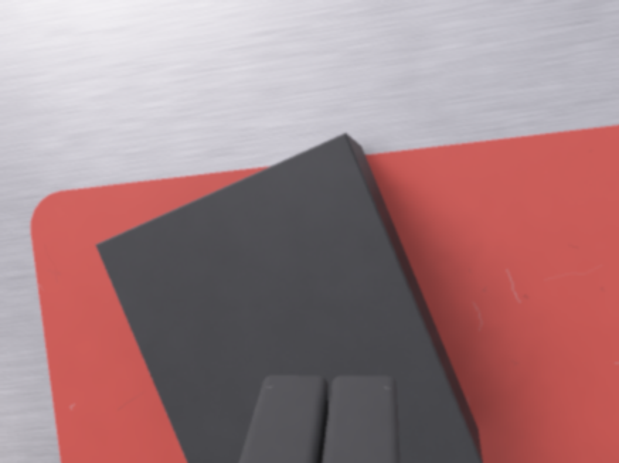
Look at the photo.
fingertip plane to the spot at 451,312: 5.5 inches
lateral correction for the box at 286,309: left
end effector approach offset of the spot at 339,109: 6.7 inches
